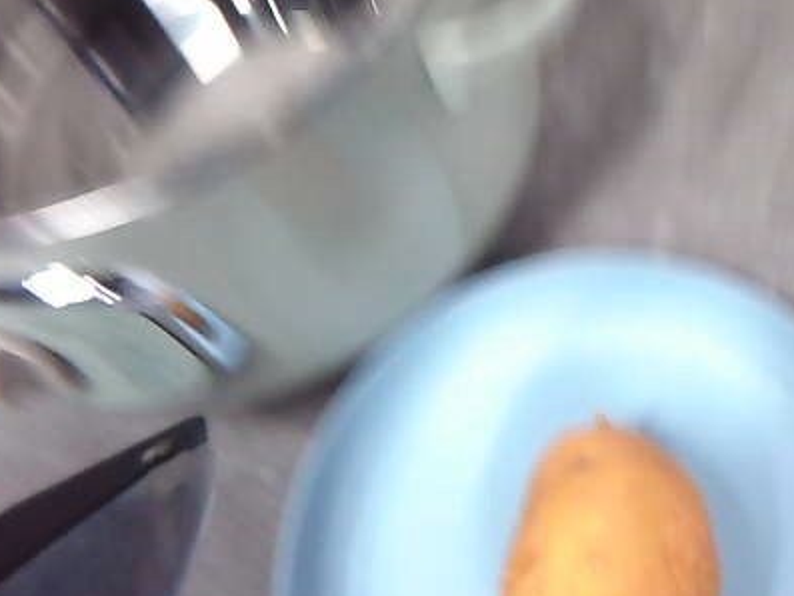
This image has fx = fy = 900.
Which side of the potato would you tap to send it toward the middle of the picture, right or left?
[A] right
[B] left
A
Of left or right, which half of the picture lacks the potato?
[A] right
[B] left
B
